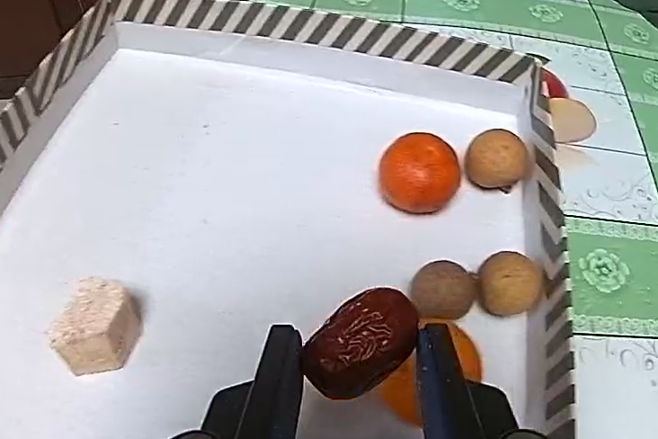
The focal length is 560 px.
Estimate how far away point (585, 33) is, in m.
0.34
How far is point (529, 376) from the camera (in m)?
0.18
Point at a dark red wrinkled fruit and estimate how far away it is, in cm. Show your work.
Pixel: (371, 333)
Endpoints: (312, 384), (410, 302)
Size in the image = √((410 − 312)² + (384 − 302)²) = 128 px
Real size ≈ 2.8 cm
Depth = focal length × real size / size in the image = 560 × 2.8 / 128 = 12.2 cm
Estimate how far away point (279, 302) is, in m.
0.20
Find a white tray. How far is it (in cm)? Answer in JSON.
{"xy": [191, 150], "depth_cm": 24.0}
